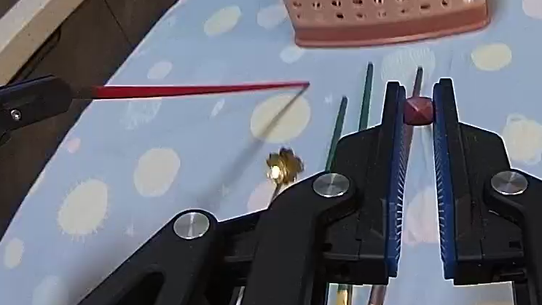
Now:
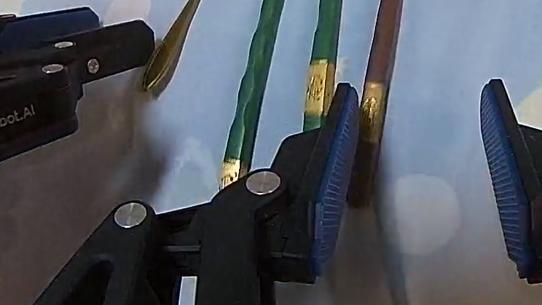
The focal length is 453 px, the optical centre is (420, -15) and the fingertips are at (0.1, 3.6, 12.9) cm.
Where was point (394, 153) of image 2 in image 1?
out of view
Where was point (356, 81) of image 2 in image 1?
[363, 297]
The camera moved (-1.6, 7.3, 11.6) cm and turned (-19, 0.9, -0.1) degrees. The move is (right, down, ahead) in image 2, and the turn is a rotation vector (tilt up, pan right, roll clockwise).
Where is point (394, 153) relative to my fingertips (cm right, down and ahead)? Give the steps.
Same point in image 1: out of view, so can't triangulate
Depth ≈ 13.2 cm
Right of the camera ≈ -0.8 cm
Down from the camera ≈ 5.1 cm
Offset = (right, down, depth) − fingertips = (-0.8, 5.1, 13.2) − (0.1, 3.6, 12.9) = (-0.9, 1.5, 0.3) cm
Would the fingertips close on that exact spot? maybe
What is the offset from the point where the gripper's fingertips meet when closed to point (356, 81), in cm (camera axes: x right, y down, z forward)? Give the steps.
Same point in image 1: (363, 297)
Lens distortion: too large to triangulate
Depth ≈ 14.8 cm
Right of the camera = (x − centre x) × depth ÷ focal length = (356 − 420) × 14.8 ÷ 453 = -2.1 cm
Down from the camera = (y − centre y) × depth ÷ focal length = (81 − (-15)) × 14.8 ÷ 453 = 3.1 cm
Offset = (right, down, depth) − fingertips = (-2.1, 3.1, 14.8) − (0.1, 3.6, 12.9) = (-2.2, -0.5, 1.9) cm
Would the fingertips close on that exact spot? no
